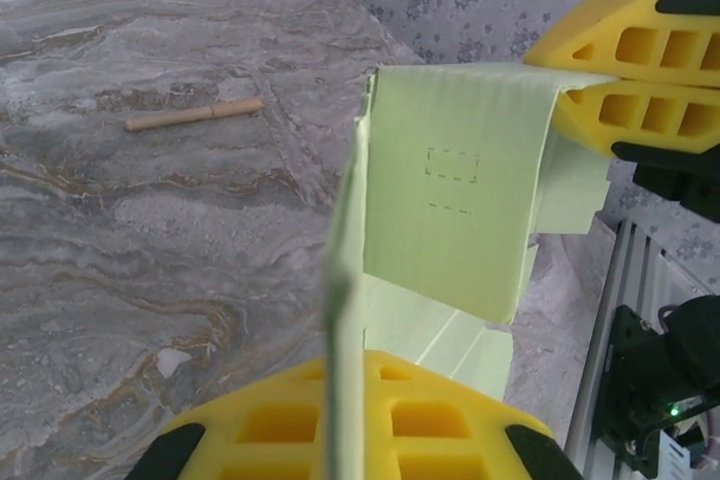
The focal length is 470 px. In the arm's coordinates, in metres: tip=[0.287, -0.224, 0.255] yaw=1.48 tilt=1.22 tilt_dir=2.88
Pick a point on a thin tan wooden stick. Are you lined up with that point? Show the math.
Thin tan wooden stick: at (240, 106)
Going straight down, the gripper lands: below the image
Offset right in the image ≈ -0.023 m
Offset up in the image ≈ 0.350 m
Image right, in the arm's axes = (cos(yaw), sin(yaw)) = (cos(1.48), sin(1.48)) = (0.091, 0.996)
Image up, in the arm's axes = (-sin(yaw), cos(yaw)) = (-0.996, 0.091)
Move = offset right × image right + offset up × image up = -0.023 × (0.091, 0.996) + 0.350 × (-0.996, 0.091) = (-0.351, 0.009) m
New position = tip + move = (0.287, -0.224) + (-0.351, 0.009) = (-0.064, -0.215) m
Length of the move = √((-0.351)² + 0.009²) = 0.351 m
Lined up (within 0.02 m)? 0.351 ≥ 0.02, so no
